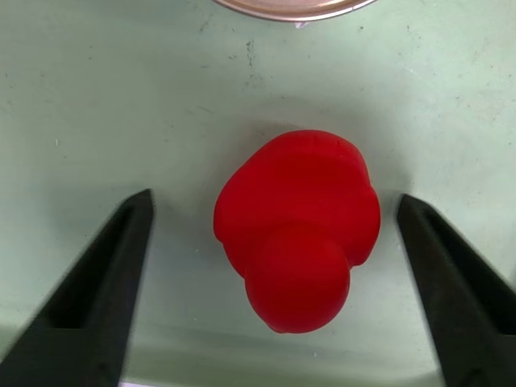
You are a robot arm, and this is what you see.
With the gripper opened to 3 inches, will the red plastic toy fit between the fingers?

yep

